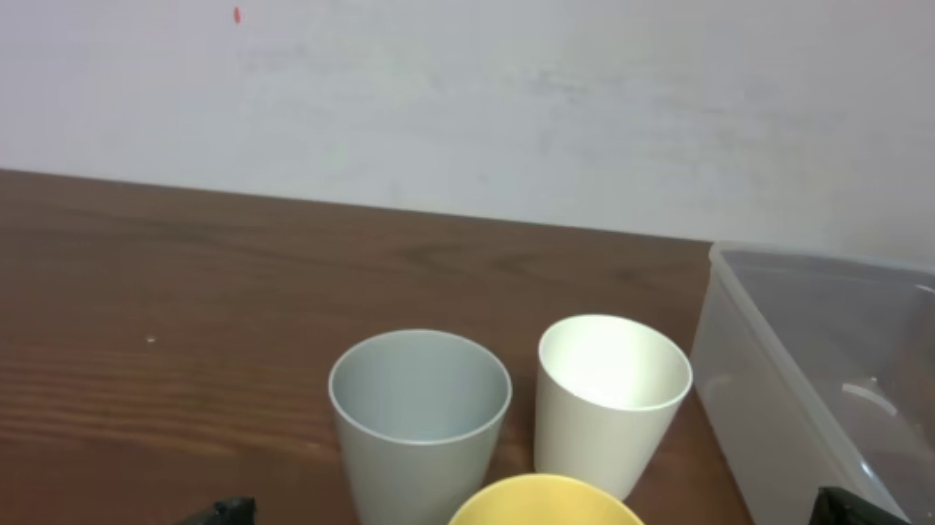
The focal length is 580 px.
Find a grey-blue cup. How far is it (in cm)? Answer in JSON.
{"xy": [418, 380], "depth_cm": 28.8}
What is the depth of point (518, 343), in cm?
42.9
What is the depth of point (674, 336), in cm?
46.5
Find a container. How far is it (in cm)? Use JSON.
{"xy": [838, 386], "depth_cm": 43.5}
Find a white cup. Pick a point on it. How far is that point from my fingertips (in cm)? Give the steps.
Where the fingertips would meet: pixel (517, 522), depth ≈ 9.5 cm
White cup: pixel (614, 377), depth ≈ 32.3 cm
Forward = object depth - fingertip depth = 32.3 - 9.5 = 22.8 cm
Right of the fingertips ≈ 5.2 cm
Down from the fingertips ≈ -0.1 cm
Distance = √(forward² + right² + down²) = √(22.8² + 5.2² + (-0.1)²) = 23.4 cm
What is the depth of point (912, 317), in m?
0.39
